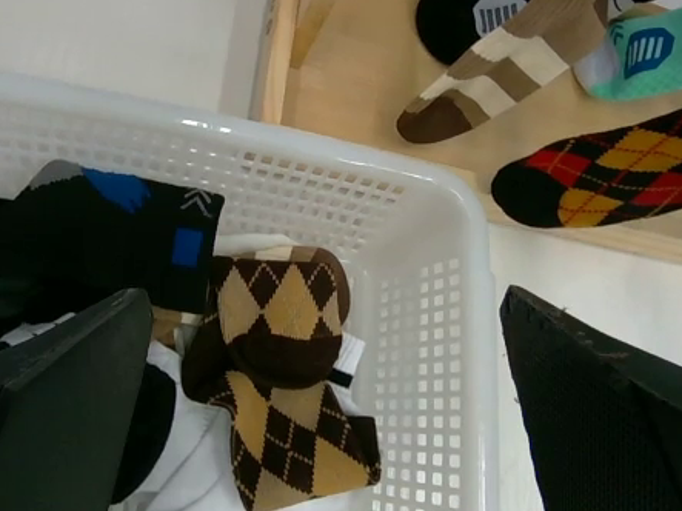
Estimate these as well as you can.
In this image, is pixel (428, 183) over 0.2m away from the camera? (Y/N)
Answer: Y
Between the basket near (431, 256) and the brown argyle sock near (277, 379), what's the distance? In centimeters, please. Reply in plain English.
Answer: The direct distance between the basket near (431, 256) and the brown argyle sock near (277, 379) works out to 12.3cm.
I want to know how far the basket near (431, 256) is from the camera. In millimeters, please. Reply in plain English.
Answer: The depth of the basket near (431, 256) is 385mm.
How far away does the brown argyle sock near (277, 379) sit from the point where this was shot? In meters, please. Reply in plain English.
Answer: From the lens, the brown argyle sock near (277, 379) is about 0.372m away.
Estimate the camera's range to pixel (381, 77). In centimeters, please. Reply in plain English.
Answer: From the viewpoint of this photo, pixel (381, 77) is 49.5cm away.
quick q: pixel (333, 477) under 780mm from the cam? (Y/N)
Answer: Y
